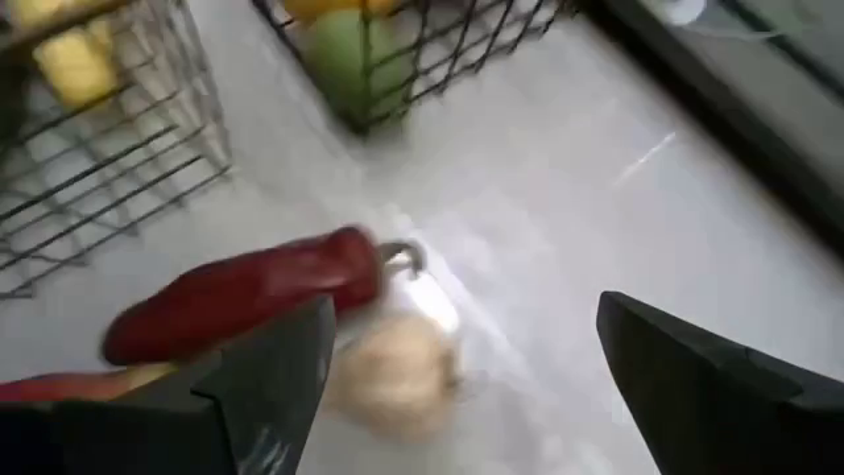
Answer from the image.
Q: Reading the picture downward from its upper edge, which comes last, the dark red pepper at x=251, y=297 or the pale bulb?
A: the pale bulb
Q: With y pointing up, when moving the mouse from the dark red pepper at x=251, y=297 to the pale bulb, is the vertical offset positive or negative?
A: negative
Q: If x runs from the photo's left edge rightward, is the dark red pepper at x=251, y=297's x minus the pale bulb's x positive?
A: no
Q: Starting above the dark red pepper at x=251, y=297, does the gripper need to move right in the image to reach the pale bulb?
A: yes
